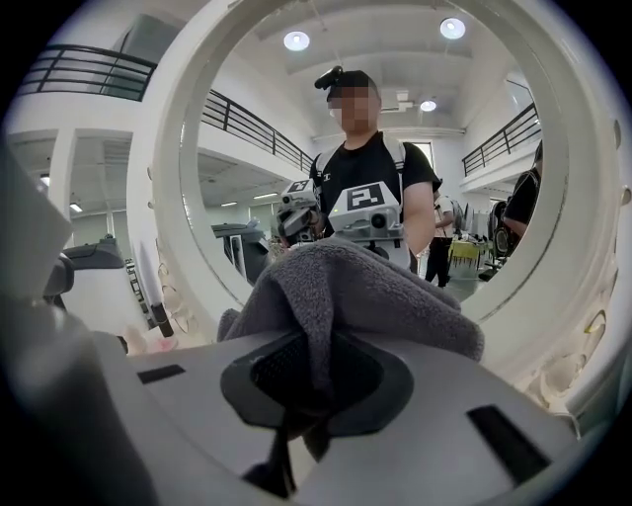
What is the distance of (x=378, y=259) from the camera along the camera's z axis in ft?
0.321

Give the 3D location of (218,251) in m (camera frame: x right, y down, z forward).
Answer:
(-0.137, 0.000, 0.184)

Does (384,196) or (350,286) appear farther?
(384,196)

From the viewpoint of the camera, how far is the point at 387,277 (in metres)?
0.090

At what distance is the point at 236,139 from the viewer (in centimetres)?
229.4

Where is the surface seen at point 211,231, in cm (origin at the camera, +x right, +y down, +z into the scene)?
(-15.8, -2.9, 19.3)

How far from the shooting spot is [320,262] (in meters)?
0.098

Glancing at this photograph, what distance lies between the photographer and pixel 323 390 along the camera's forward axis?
8.7 centimetres

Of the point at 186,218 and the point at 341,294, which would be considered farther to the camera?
the point at 186,218

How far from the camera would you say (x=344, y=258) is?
9.7 cm

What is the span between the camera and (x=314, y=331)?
0.278 ft

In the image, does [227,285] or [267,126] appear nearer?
[227,285]

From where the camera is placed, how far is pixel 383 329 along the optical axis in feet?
0.280

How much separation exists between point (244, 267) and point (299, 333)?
2.783 ft

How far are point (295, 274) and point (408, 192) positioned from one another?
0.461 m

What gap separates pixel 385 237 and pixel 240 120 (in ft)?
12.553

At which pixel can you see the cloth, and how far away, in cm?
(355, 288), 9.3 cm

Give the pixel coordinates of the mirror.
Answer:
(248, 178)

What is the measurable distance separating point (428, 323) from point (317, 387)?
89 mm
